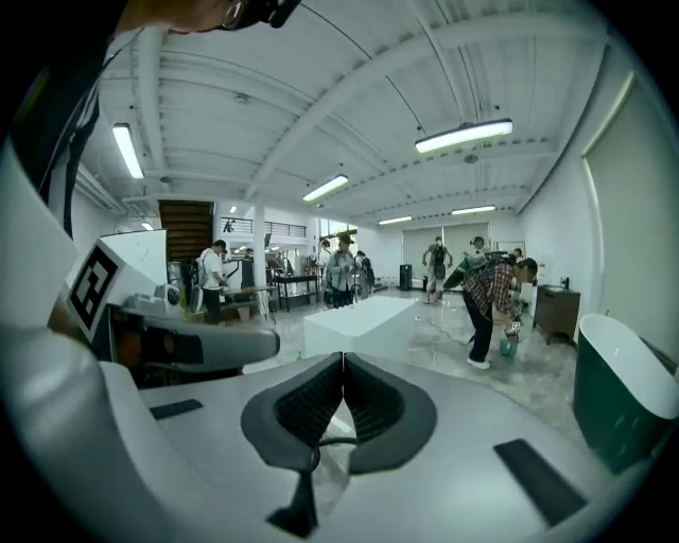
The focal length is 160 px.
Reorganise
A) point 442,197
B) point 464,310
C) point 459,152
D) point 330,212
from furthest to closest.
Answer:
point 330,212
point 442,197
point 464,310
point 459,152

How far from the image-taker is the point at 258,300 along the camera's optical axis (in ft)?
12.109

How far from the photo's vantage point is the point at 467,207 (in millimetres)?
3528

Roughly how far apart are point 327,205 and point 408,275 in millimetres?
4048

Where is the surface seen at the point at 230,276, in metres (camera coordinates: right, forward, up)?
(-2.776, 3.573, -0.040)

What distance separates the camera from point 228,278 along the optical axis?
3.530 metres

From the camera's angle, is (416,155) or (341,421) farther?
(416,155)

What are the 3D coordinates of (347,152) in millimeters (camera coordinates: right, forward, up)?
(101, 2247, 2002)

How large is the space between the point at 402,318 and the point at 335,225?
4.198 m

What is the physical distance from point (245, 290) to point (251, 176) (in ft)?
7.510

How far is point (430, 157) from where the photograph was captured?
7.264 ft

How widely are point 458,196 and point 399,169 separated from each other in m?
2.239

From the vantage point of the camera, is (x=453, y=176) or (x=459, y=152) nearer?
(x=459, y=152)

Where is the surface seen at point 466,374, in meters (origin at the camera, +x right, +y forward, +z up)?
(1.320, 1.274, -1.060)

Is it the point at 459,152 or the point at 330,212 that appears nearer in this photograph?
the point at 459,152

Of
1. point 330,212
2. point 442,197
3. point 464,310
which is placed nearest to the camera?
point 464,310

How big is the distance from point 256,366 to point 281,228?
4139 mm

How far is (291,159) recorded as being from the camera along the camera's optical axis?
2.351 meters

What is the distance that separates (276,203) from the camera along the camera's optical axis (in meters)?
3.782

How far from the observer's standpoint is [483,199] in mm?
3168

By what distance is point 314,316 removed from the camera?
5.887 feet

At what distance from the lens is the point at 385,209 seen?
16.645 ft

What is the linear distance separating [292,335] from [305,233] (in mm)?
3515
